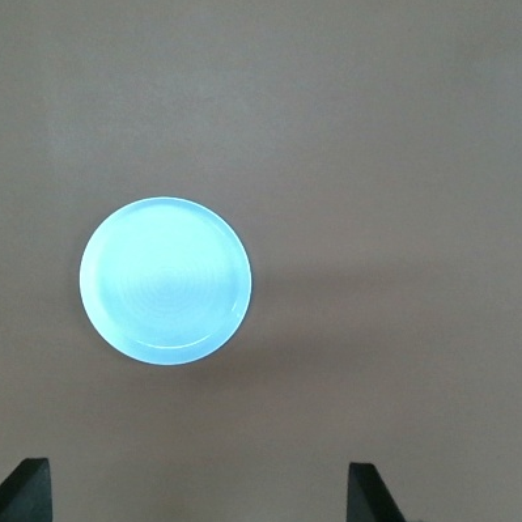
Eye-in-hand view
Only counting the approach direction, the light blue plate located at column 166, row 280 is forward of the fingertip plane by 40.0 cm.
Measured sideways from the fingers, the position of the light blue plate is 6.3 cm left.
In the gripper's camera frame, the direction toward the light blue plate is up.
